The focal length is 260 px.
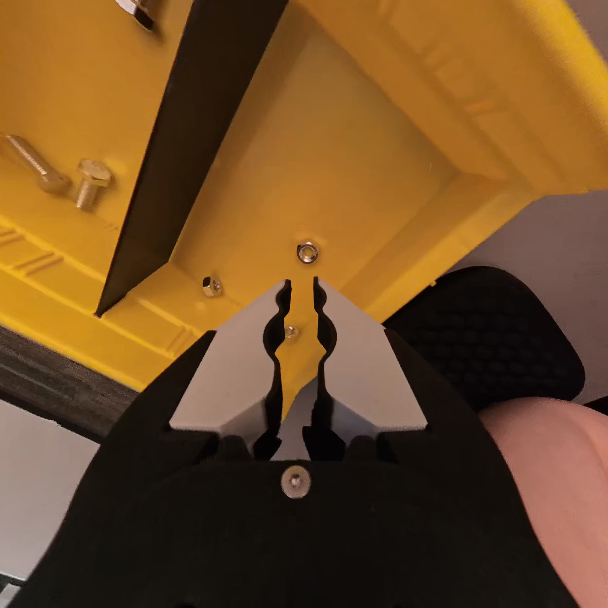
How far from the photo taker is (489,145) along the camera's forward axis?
0.111m

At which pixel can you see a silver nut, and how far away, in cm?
[307, 253], 19.8 cm

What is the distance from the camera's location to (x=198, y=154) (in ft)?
0.482

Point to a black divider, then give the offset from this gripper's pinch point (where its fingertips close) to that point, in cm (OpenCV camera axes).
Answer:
[184, 158], offset (-6.2, -6.2, -1.9)

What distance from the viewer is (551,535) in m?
0.166

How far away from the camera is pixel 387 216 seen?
0.178m

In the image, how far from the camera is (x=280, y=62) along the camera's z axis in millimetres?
142

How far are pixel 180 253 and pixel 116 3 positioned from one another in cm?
14.0

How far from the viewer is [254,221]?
0.627 feet

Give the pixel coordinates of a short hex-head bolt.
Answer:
(90,184)

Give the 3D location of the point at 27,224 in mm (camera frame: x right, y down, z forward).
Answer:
(-178, -51, 164)

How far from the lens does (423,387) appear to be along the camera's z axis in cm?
7.3

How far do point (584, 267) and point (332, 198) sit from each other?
7.44 inches

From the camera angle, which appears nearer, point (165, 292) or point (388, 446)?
point (388, 446)

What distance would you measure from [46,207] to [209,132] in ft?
0.449

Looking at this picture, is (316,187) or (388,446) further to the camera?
(316,187)

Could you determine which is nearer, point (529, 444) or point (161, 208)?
point (161, 208)

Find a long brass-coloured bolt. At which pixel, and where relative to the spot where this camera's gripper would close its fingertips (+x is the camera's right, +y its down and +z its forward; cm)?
[31,162], offset (-18.8, -8.3, 2.3)

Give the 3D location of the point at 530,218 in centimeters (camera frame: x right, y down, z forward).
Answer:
(15.2, -5.8, 17.2)

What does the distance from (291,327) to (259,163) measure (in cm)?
13.4

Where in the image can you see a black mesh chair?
[487,335]

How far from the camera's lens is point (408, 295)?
6.15 inches

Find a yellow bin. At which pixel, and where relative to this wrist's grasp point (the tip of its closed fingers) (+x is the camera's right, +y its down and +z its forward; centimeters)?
[329, 148], offset (1.6, -8.4, 0.8)
